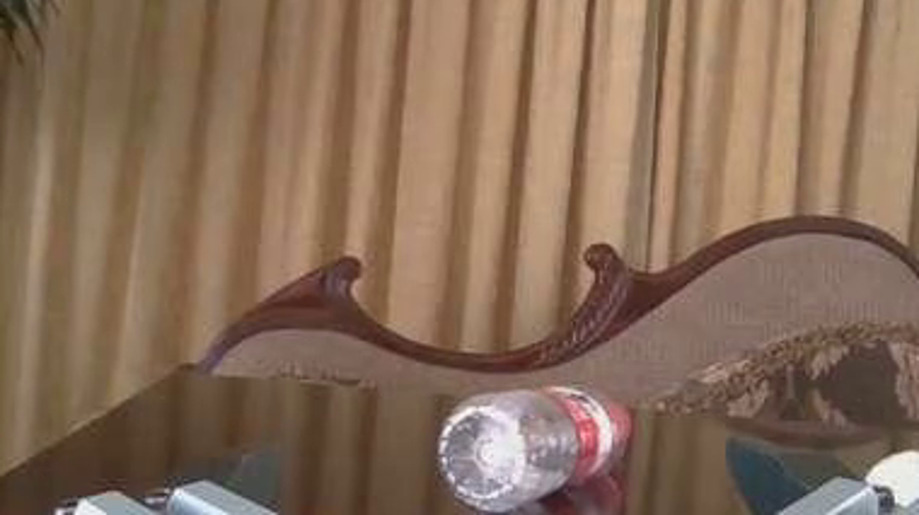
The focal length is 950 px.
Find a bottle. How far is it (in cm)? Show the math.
Location: (516, 443)
Opposite edges: (527, 390), (542, 496)
Size in the image = √((542 − 527)² + (496 − 390)²) = 107 px
True size ≈ 5.9 cm
Distance from the camera = focal length × true size / size in the image = 950 × 5.9 / 107 = 52.4 cm
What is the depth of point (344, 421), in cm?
71.5
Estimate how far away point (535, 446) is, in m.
0.514
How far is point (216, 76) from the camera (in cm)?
259.4
